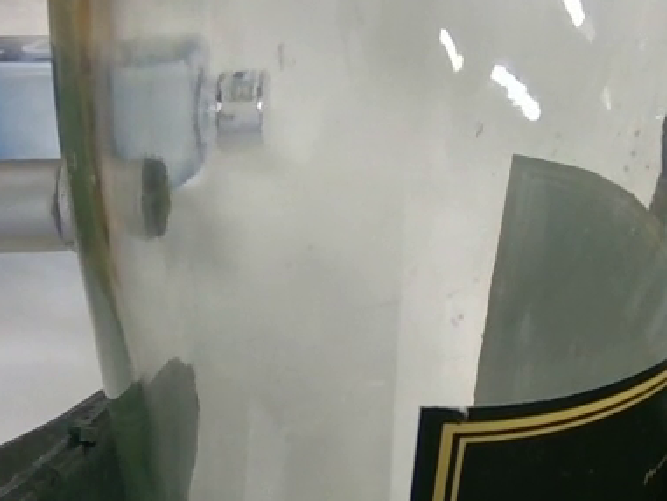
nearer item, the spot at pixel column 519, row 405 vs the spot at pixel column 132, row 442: the spot at pixel column 519, row 405
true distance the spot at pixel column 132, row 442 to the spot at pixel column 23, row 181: 0.14 m
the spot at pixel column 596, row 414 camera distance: 0.08 m
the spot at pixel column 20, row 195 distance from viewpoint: 0.22 m
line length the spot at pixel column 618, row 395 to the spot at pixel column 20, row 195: 0.19 m
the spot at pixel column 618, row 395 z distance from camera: 0.08 m
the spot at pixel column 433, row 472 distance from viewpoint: 0.08 m
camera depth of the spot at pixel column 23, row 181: 0.22 m
